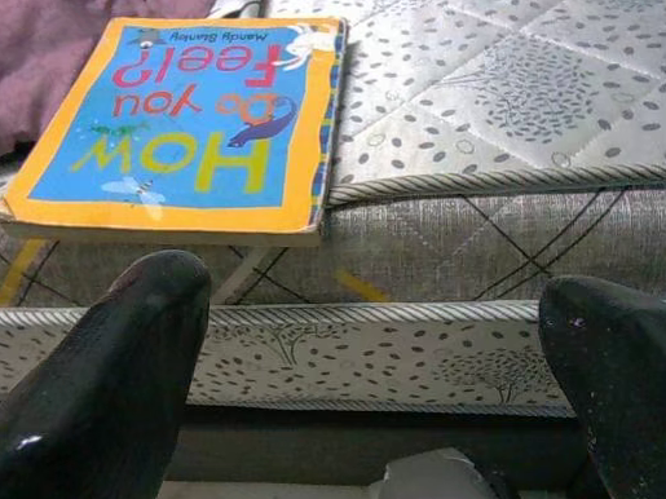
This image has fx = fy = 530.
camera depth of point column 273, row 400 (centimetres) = 39
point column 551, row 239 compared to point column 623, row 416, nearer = point column 623, row 416
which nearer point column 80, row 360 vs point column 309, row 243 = point column 80, row 360
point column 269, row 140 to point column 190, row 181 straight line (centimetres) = 5
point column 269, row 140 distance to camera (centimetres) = 28
